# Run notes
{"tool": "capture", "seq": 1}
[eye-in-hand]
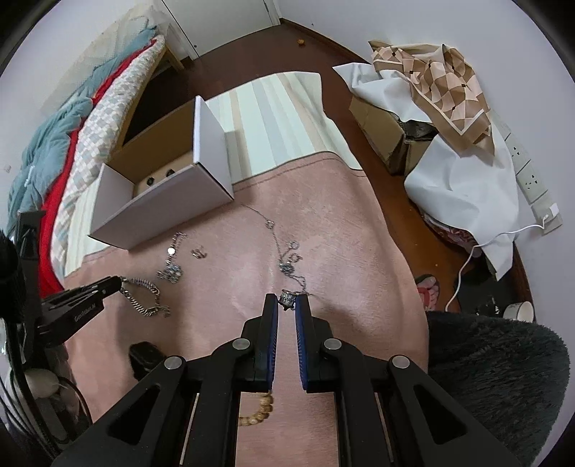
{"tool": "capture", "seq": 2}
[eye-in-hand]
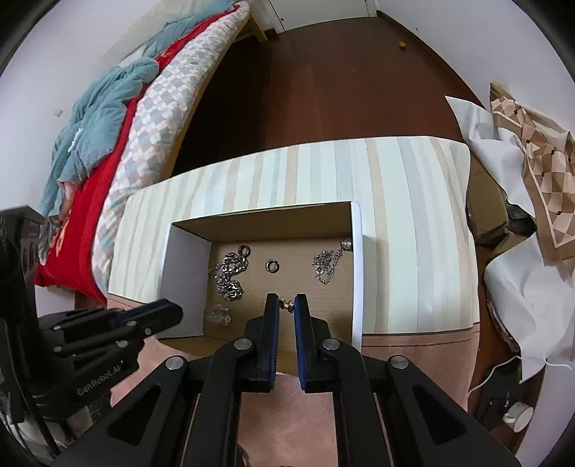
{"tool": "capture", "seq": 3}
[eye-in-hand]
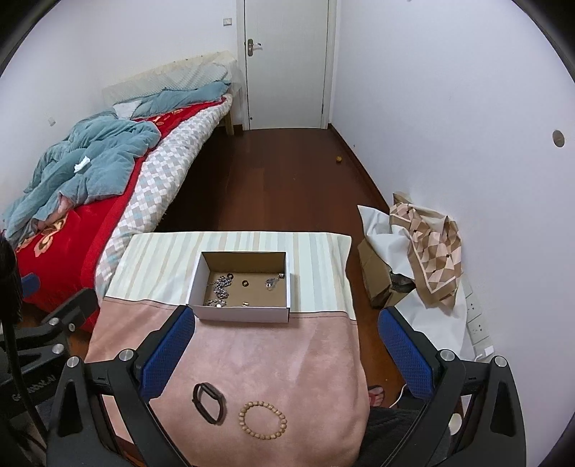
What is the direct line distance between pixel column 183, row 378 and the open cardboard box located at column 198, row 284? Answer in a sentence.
I get 19 centimeters.
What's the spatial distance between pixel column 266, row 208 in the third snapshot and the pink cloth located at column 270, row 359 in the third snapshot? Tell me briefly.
Close to 106 centimeters.
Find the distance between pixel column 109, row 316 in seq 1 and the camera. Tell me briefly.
23 centimeters from the camera.
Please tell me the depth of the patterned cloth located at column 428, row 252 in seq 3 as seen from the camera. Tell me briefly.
72 centimeters or so.
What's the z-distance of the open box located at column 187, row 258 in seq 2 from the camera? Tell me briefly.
Depth: 22 centimeters.
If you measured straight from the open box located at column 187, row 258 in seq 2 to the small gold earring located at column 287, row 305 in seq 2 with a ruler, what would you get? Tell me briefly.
Somewhere around 12 centimeters.
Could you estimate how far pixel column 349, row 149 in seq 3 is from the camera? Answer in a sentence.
I'd estimate 178 centimeters.
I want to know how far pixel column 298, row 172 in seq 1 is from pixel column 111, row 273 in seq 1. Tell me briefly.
approx 30 centimeters
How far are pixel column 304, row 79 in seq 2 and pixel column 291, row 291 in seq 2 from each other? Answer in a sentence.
They're about 121 centimeters apart.
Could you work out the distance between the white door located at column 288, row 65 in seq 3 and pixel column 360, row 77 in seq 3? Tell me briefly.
Estimated: 88 centimeters.
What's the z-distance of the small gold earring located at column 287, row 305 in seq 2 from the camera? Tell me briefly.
Roughly 21 centimeters.
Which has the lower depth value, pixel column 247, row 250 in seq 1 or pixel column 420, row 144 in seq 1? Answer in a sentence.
Pretty sure it's pixel column 247, row 250 in seq 1.
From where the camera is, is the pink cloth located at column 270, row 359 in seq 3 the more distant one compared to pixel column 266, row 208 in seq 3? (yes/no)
no
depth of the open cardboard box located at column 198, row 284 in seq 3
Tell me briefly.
Approximately 41 centimeters.
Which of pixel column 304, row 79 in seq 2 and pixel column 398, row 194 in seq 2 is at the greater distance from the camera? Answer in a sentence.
Pixel column 304, row 79 in seq 2, it's more distant.
